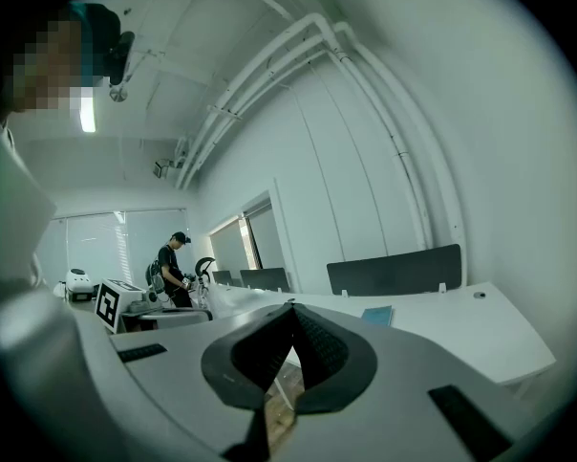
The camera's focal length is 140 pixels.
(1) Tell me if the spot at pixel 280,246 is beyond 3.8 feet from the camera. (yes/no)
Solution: yes
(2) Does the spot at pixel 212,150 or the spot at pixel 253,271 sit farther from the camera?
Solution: the spot at pixel 212,150
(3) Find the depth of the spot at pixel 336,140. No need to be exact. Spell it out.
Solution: three feet
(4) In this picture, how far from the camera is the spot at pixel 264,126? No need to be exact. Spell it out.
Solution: five feet
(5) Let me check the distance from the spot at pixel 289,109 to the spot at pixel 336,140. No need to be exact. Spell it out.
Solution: two feet
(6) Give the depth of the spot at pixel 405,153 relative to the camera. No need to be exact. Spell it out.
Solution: two feet
